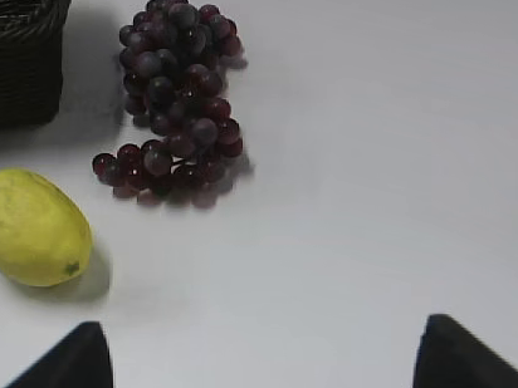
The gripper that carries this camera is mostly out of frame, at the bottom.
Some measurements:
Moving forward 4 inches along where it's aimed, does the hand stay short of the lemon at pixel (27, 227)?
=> Yes
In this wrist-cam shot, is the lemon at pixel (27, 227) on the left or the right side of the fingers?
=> Left
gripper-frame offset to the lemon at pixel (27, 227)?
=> Left: 5.4 inches / down: 2.7 inches / forward: 9.4 inches
